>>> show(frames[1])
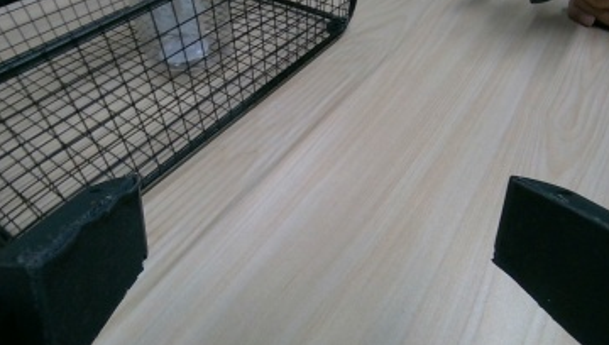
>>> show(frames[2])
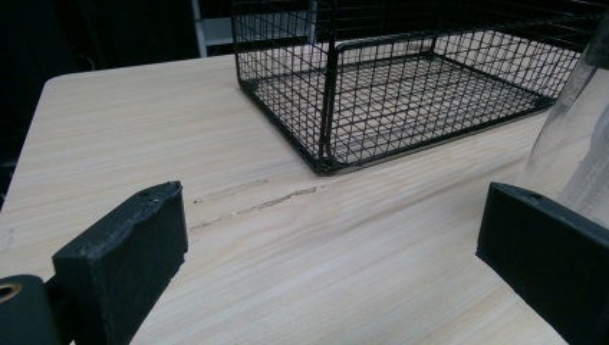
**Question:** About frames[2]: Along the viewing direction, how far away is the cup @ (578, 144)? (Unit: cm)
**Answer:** It's roughly 13.2 centimeters from the lens.

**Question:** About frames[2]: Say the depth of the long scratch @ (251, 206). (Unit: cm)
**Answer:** Approximately 22.7 centimeters.

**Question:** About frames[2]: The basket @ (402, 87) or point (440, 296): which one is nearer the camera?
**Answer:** Should be point (440, 296).

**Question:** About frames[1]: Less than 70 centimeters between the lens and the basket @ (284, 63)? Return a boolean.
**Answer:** True

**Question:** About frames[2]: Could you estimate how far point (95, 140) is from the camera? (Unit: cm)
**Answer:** It's 29.2 centimeters away.

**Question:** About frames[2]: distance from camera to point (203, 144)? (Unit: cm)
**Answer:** It's roughly 28.8 centimeters from the lens.

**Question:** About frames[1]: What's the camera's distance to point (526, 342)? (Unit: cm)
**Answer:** About 17.3 centimeters from the camera.

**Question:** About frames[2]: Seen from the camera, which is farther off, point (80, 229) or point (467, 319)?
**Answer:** Point (80, 229) is the more distant one.

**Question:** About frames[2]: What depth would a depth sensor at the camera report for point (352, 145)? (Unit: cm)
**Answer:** Approximately 28.9 centimeters.

